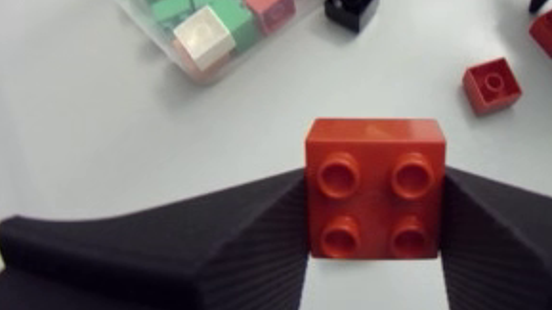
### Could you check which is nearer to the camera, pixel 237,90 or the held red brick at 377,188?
the held red brick at 377,188

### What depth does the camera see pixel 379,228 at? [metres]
0.099 m

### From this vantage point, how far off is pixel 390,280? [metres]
0.265 m

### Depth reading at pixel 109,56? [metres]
0.356 m

